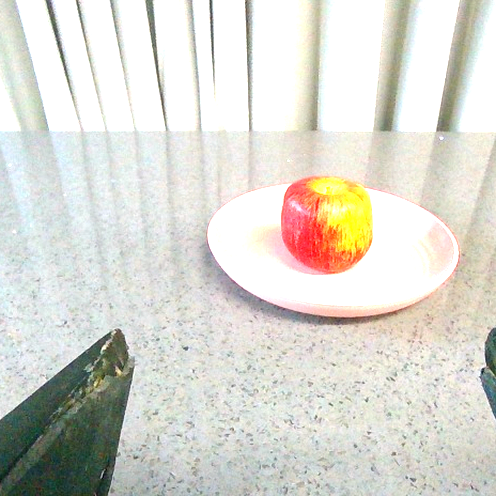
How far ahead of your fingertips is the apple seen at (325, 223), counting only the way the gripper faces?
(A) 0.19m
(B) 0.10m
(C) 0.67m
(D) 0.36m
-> (A) 0.19m
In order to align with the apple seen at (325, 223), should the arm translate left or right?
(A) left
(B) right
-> (B) right
